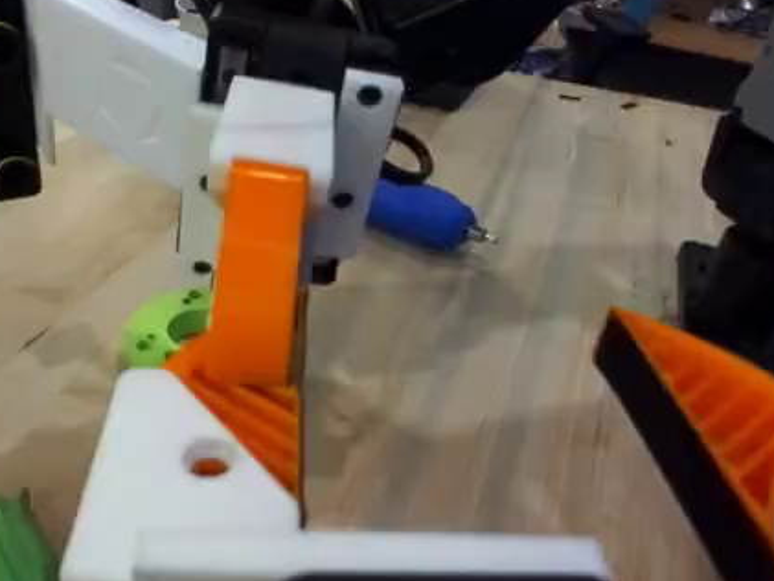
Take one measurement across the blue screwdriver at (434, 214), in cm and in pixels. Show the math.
Actual size ≈ 4.5 cm
Endpoints: (425, 247), (442, 191)
Size in the image = sqrt((442 - 425)^2 + (247 - 191)^2) = 59 px
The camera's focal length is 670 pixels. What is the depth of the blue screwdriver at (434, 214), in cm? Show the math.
Depth = focal length * actual size / size in the image = 670 * 4.5 / 59 = 51.1 cm
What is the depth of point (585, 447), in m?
0.380
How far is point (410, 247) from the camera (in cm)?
54.0
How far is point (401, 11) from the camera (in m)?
0.297
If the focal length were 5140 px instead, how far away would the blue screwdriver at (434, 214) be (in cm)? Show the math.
Depth = focal length * actual size / size in the image = 5140 * 4.5 / 59 = 392.0 cm
